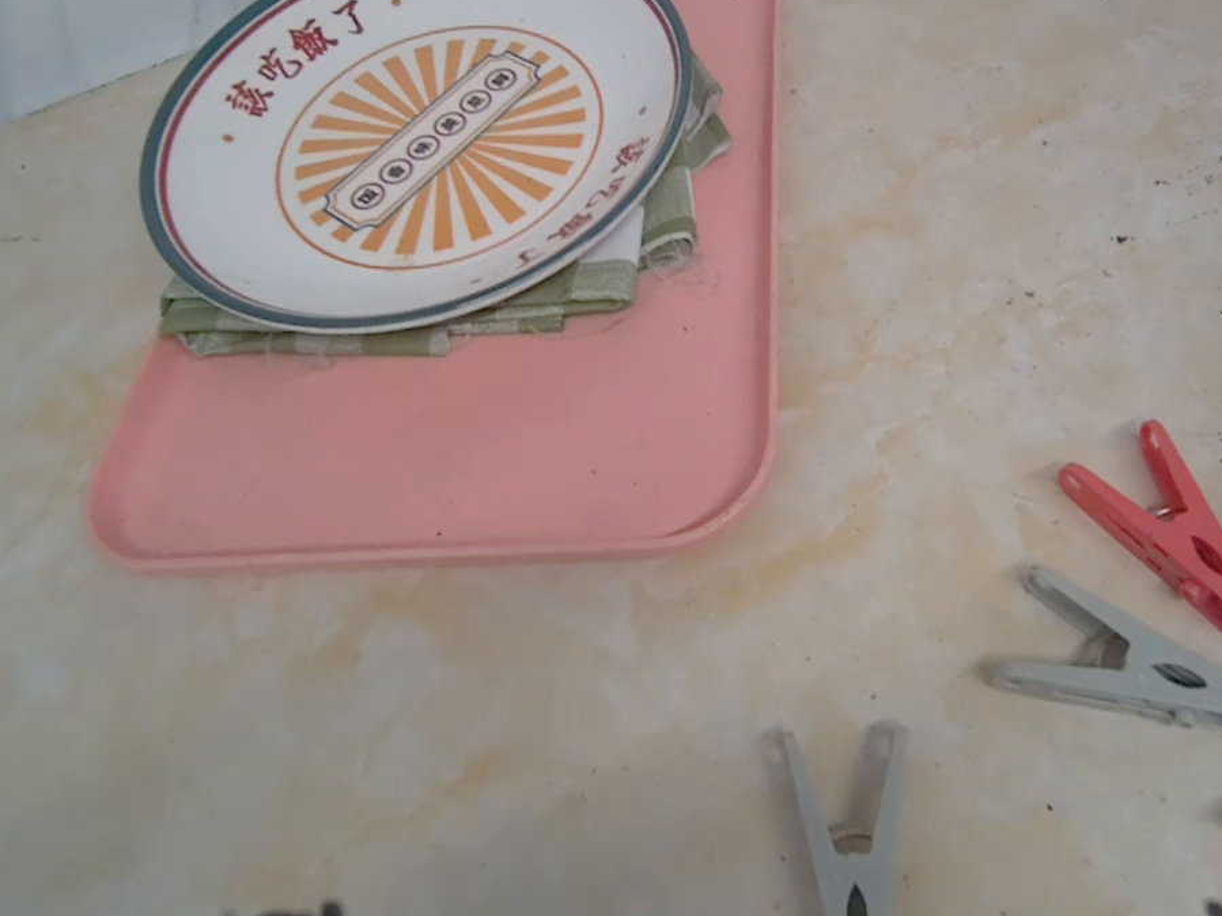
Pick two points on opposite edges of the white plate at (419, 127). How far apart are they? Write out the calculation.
Real span ≈ 19.5 cm
Edges: (148, 228), (682, 33)
Apparent span = sqrt((682 - 148)^2 + (228 - 33)^2) = 568 px
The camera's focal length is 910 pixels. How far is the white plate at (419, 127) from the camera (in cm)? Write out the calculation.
Depth = focal length * real span / apparent span = 910 * 19.5 / 568 = 31.2 cm
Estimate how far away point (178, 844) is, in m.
0.235
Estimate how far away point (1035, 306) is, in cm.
28.6
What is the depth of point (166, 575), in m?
0.279
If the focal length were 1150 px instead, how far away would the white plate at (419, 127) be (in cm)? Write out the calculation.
Depth = focal length * real span / apparent span = 1150 * 19.5 / 568 = 39.5 cm
